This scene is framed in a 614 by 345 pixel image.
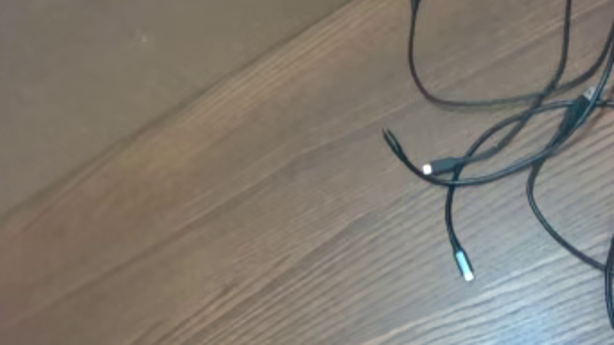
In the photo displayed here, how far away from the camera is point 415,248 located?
56.1 centimetres

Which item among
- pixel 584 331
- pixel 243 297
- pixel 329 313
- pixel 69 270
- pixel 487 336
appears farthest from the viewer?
pixel 69 270

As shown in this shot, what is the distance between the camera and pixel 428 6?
65.8cm

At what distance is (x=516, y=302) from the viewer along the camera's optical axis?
0.501 m

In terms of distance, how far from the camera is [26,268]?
78.5cm

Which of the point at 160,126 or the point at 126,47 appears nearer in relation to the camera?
the point at 126,47

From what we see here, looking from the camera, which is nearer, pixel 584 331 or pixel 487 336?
pixel 584 331

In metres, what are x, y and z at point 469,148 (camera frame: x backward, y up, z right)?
(-0.574, 0.024, 0.162)

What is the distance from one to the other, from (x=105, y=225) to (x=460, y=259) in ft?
1.486

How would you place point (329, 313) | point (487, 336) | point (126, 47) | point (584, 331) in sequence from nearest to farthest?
point (584, 331), point (487, 336), point (329, 313), point (126, 47)

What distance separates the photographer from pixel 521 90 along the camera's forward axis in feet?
1.881

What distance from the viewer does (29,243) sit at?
79.9 centimetres

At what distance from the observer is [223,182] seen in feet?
2.275

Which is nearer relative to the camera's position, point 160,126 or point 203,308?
point 203,308

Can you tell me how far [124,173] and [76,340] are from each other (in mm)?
215

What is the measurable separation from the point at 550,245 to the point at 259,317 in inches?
11.78

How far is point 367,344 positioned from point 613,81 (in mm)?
340

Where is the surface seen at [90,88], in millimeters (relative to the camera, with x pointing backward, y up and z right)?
(-704, 96, -251)

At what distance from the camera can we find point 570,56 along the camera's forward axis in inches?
22.22

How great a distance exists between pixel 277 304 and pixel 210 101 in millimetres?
282

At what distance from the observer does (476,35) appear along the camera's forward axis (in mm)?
618

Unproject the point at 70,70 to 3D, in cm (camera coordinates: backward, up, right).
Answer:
(-67.7, 11.2, -26.2)

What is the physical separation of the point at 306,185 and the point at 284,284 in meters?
0.110
